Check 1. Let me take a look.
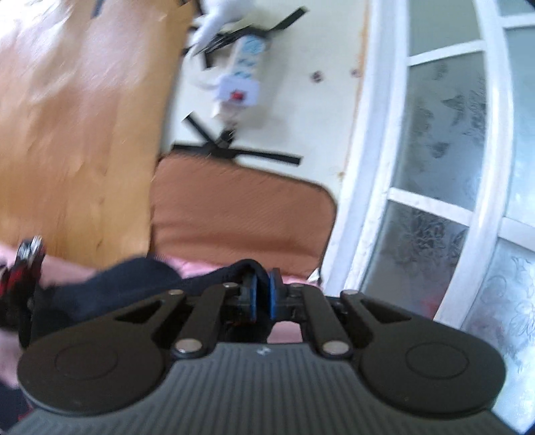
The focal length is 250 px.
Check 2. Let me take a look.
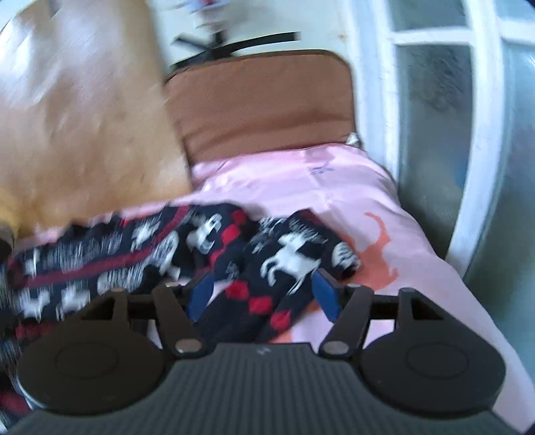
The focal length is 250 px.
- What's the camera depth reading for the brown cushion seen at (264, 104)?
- About 345 millimeters.
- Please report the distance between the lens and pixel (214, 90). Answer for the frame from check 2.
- About 327 millimeters.
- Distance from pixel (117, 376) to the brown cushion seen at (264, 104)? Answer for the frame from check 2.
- About 371 millimeters.
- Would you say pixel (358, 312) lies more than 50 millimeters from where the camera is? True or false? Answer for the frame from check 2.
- True.
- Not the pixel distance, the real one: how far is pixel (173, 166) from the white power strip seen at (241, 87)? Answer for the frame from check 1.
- About 167 millimeters.
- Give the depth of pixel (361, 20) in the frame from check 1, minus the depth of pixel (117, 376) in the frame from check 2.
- 352 millimeters.
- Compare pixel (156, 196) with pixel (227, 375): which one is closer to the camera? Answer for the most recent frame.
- Pixel (227, 375).
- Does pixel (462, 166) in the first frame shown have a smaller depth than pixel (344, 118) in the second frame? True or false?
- True.
